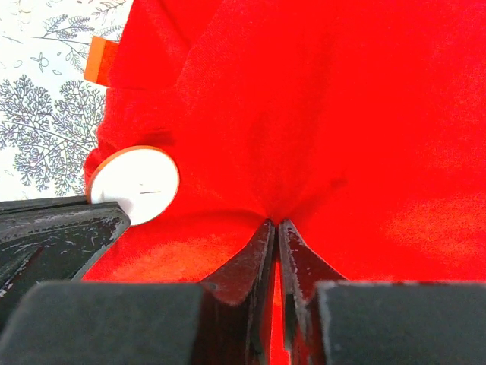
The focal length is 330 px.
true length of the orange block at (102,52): 0.9 in
